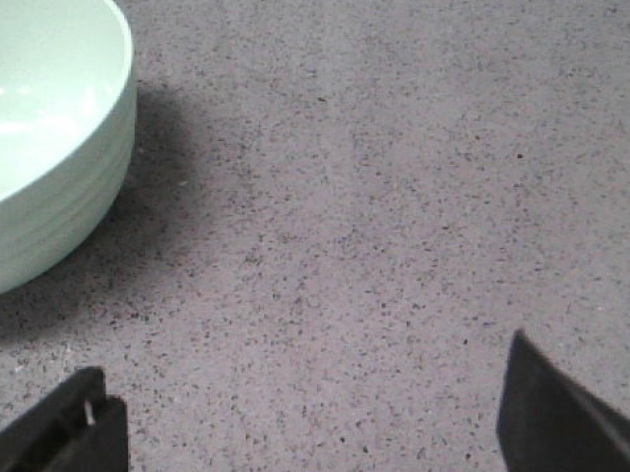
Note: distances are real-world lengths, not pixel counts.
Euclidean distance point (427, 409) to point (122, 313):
151 mm
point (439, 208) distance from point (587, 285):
82 mm
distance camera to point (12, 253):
257 mm
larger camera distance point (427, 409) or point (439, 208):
point (439, 208)
